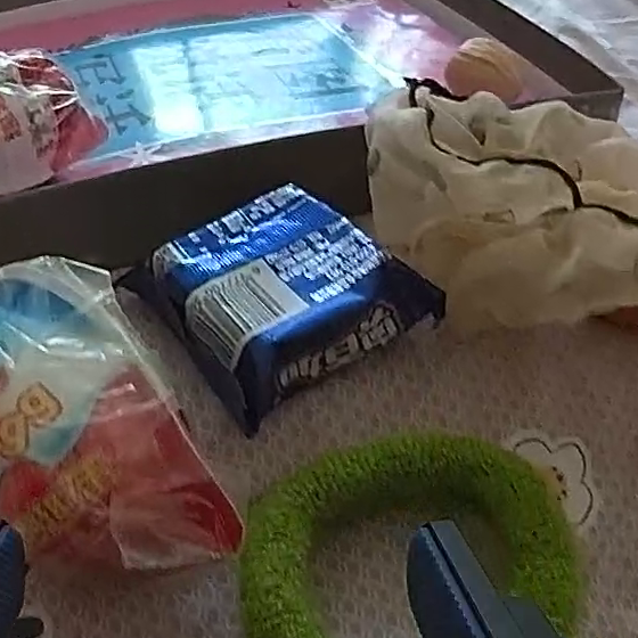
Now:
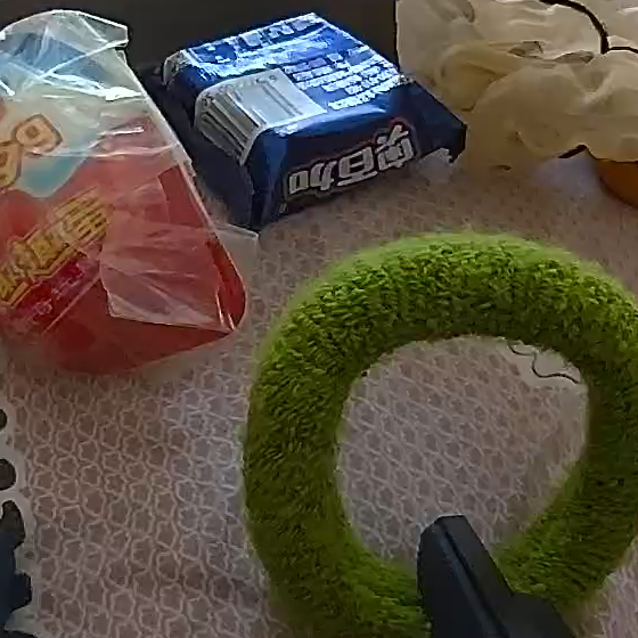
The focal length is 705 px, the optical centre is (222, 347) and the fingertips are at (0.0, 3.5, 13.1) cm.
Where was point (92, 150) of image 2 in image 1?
[91, 415]
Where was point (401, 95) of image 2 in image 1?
[380, 276]
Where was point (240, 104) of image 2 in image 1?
[227, 308]
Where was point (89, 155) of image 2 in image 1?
[88, 421]
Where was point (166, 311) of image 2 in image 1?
[172, 553]
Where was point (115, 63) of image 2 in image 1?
[103, 318]
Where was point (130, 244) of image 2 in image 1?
[134, 496]
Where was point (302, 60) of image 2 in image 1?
[283, 246]
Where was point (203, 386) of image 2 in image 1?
[215, 580]
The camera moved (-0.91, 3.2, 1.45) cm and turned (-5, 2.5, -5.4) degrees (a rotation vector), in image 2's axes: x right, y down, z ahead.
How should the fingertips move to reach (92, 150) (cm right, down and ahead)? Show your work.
Same point in image 1: (91, 415)
Lens distortion: small
Without the rotation = (91, 415) rotated by (5, -2.5, 5.4) degrees = (57, 340)
Parallax in y = 340 - 150 = 190 px
Pixels from centre = 340 - 347 = -7 px
Depth = (focal length * move down - pixels from centre * move ahead) / parallax = (705 * 3.2 - (-7) * 1.45) / 190 = (2256 - (-10.15)) / 190 = 2266.15 / 190 = 11.9 cm
Right of the camera ≈ -2.3 cm
Down from the camera ≈ -3.5 cm
Offset = (right, down, depth) - fingertips = (-2.3, -3.5, 11.9) - (0.0, 3.5, 13.1) = (-2.3, -7.0, -1.2) cm
Between the fingers? no
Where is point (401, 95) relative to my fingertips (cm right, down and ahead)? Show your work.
Same point in image 1: (380, 276)
Lens distortion: too large to triangulate
Depth by eye ≈ 16.3 cm
Right of the camera ≈ 4.4 cm
Down from the camera ≈ -6.3 cm
Offset = (right, down, depth) - fingertips = (4.4, -6.3, 16.3) - (0.0, 3.5, 13.1) = (4.4, -9.8, 3.2) cm
Between the fingers? no
